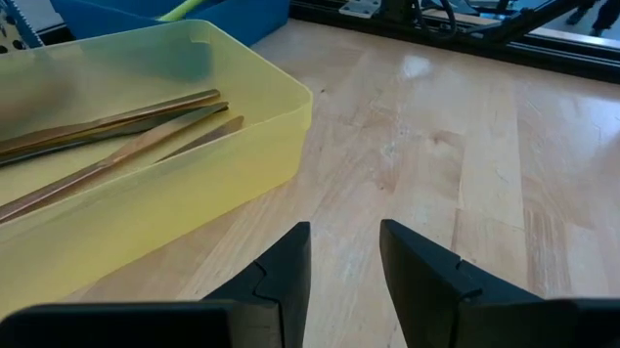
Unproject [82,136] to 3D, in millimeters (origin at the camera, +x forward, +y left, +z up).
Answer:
(270, 194, 32)

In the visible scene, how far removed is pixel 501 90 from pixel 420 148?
0.565 feet

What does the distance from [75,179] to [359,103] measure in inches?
10.22

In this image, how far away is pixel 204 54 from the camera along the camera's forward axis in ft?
1.045

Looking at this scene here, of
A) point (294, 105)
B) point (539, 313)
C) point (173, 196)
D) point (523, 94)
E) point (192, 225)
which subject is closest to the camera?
point (539, 313)

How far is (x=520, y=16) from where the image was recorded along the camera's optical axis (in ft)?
1.353

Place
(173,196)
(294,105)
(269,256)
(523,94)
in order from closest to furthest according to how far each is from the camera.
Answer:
(269,256)
(173,196)
(294,105)
(523,94)

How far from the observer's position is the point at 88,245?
0.164 metres

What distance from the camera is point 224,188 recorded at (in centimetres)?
20.4

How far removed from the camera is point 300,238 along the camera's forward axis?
3.52 inches

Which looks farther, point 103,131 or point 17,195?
point 103,131

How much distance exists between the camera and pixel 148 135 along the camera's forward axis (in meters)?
0.277

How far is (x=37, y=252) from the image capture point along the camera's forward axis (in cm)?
14.8

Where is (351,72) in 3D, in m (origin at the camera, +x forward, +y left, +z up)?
(0.386, -0.051, 0.123)

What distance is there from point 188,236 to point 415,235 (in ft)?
0.532

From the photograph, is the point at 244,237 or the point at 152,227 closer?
the point at 152,227

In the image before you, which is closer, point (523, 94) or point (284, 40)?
point (523, 94)

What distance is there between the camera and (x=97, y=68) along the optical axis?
0.916 feet

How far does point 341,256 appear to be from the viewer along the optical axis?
0.655ft

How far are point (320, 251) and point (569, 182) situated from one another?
0.220 metres

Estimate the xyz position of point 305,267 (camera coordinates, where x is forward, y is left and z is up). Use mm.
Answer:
(84, 1, -25)

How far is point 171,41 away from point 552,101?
1.359 feet

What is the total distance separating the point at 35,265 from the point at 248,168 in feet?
0.385
